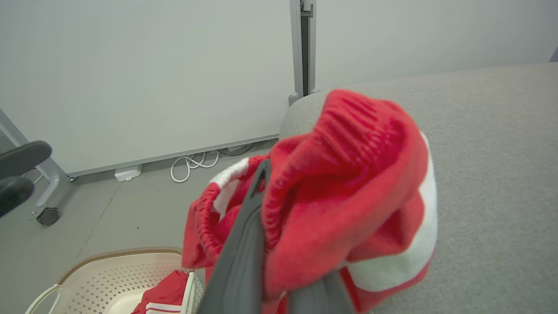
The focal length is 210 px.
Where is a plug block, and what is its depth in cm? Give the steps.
Location: (128, 172)
Opposite edges: (115, 176), (141, 171)
Size in the image = √((141 − 115)² + (176 − 171)²) = 26 px
Actual size ≈ 10.1 cm
Distance = focal length × actual size / size in the image = 210 × 10.1 / 26 = 81.6 cm
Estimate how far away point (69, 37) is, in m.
0.545
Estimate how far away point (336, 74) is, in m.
0.736
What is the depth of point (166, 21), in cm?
56.5
